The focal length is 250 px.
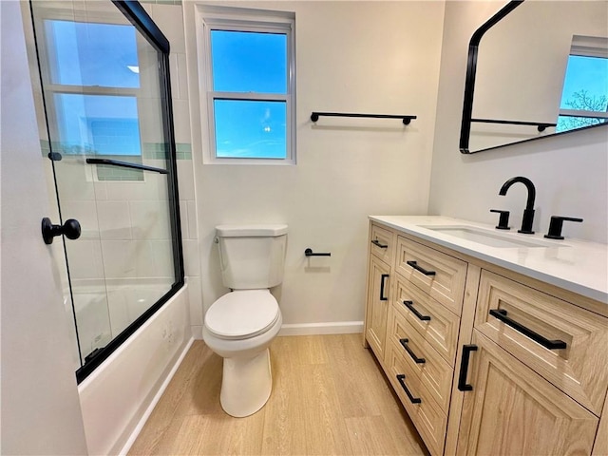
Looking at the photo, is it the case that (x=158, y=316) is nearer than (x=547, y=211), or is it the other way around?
(x=547, y=211)

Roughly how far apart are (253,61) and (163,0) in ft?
1.80

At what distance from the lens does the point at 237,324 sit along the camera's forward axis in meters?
1.14

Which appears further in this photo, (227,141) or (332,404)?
(227,141)

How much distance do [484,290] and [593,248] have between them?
41 centimetres

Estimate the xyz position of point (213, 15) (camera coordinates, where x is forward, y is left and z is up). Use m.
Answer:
(1.51, 0.55, 1.28)

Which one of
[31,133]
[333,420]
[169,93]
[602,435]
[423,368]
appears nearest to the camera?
[602,435]

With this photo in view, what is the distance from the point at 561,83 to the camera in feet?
3.02

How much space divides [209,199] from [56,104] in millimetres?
833

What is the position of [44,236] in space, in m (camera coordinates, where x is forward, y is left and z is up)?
(0.56, 0.58, -0.02)

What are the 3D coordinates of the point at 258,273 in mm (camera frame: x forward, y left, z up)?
(1580, 284, -284)

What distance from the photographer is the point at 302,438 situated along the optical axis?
1080mm

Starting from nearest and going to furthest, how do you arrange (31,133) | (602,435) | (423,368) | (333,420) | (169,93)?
(602,435) → (31,133) → (423,368) → (333,420) → (169,93)

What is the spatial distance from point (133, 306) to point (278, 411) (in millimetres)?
918

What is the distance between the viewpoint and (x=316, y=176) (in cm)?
167

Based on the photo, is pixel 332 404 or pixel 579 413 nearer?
pixel 579 413

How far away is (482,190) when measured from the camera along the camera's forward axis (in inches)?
52.1

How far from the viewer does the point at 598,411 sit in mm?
459

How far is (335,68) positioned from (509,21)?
0.86m

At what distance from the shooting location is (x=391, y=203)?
177 centimetres

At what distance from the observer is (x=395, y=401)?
127cm

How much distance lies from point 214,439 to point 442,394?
95 cm

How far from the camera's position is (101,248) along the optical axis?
4.39 ft
